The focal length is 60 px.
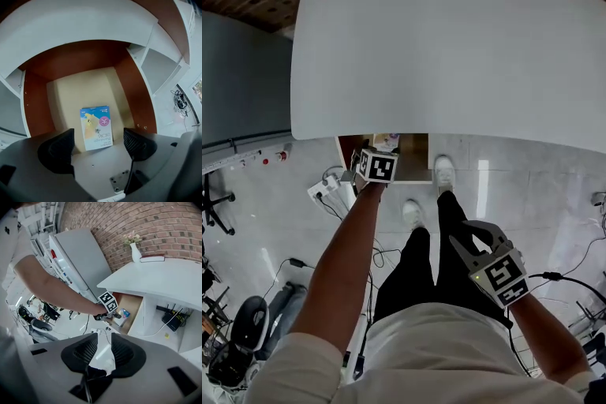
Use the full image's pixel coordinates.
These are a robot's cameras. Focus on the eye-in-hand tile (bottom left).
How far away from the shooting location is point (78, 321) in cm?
163.2

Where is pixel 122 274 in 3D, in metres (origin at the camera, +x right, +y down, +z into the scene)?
(0.167, -0.226, 0.433)

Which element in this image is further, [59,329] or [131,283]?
[59,329]

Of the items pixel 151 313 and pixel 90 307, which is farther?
pixel 151 313

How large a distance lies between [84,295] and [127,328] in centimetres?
97.1

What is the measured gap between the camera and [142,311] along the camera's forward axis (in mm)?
348

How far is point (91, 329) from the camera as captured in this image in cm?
117.0

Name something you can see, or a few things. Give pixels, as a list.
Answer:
- vase (133, 249)

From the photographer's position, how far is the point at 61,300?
0.20 meters

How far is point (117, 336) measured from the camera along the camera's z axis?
0.09m

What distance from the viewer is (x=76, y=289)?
1292mm

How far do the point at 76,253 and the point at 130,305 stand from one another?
874mm

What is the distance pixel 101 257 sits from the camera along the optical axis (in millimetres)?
803

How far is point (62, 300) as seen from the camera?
0.673 ft

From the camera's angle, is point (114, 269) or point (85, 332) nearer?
point (114, 269)

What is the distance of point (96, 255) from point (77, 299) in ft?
2.83

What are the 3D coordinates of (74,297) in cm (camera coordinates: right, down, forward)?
(-10.7, -2.2, 22.5)

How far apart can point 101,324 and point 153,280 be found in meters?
1.15
